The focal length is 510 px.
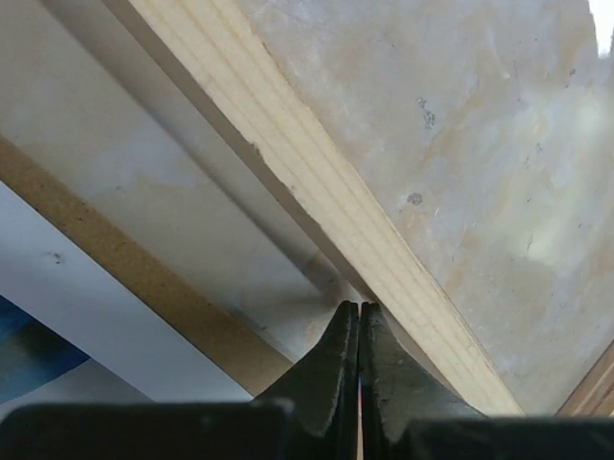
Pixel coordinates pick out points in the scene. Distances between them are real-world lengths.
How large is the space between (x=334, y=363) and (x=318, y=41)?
0.07 metres

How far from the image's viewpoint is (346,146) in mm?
137

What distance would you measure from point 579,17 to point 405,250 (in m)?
0.10

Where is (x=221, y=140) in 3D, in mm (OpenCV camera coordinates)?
(-19, -20, 118)

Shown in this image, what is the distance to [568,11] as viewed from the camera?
0.529 feet

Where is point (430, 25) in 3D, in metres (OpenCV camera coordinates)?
(0.034, -0.056, 0.137)

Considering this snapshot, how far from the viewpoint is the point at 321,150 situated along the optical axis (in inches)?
4.79

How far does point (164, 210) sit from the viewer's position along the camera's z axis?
4.60 inches

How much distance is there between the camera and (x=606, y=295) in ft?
0.80

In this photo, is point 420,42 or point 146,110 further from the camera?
point 420,42

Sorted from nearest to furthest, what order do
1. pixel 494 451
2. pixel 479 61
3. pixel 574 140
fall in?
1. pixel 494 451
2. pixel 479 61
3. pixel 574 140

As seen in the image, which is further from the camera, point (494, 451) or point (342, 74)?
point (342, 74)

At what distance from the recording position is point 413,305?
153mm

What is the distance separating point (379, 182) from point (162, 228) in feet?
0.20

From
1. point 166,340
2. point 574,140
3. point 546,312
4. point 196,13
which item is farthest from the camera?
point 546,312

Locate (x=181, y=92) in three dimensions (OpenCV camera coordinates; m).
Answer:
(-0.026, -0.029, 0.110)

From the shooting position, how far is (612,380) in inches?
10.43

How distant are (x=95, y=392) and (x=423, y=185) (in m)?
0.10

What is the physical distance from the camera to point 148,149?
111 millimetres

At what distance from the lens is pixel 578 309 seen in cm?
23.3

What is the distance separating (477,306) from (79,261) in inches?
5.54

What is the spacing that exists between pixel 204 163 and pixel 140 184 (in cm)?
1.5

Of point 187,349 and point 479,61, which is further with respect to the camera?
point 479,61
